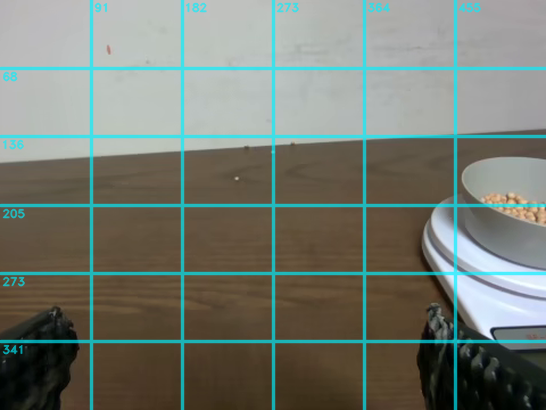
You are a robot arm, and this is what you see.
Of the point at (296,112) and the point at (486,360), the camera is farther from the point at (296,112).
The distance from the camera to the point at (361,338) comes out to 28.5 cm.
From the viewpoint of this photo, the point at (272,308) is 31.2 cm away.
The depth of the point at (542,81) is 59.2 cm.
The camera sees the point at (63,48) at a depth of 50.8 cm.
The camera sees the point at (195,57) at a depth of 53.0 cm.
